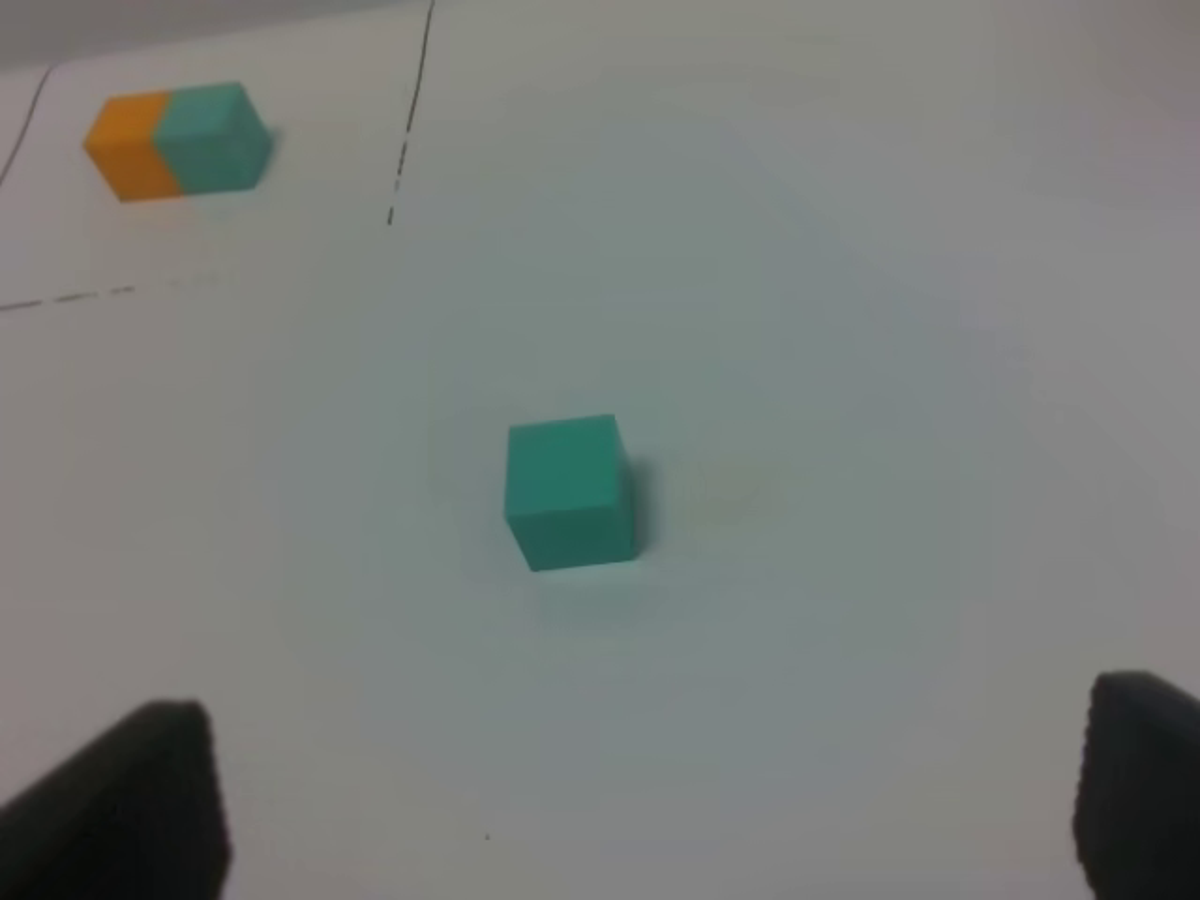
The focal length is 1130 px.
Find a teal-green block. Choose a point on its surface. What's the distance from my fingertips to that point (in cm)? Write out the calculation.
Where the fingertips would meet: at (640, 747), depth ~ 12.0 cm
Teal-green block: at (569, 490), depth ~ 40.8 cm
Forward = object depth - fingertip depth = 40.8 - 12.0 = 28.8 cm
Right of the fingertips ~ -1.4 cm
Down from the fingertips ~ -1.9 cm
Distance = sqrt(forward**2 + right**2 + down**2) = sqrt(28.8**2 + (-1.4)**2 + (-1.9)**2) = 28.9 cm
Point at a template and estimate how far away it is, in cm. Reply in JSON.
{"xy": [177, 141], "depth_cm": 60.6}
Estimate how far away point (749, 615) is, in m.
0.41
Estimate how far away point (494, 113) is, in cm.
63.8
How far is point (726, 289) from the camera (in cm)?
52.1
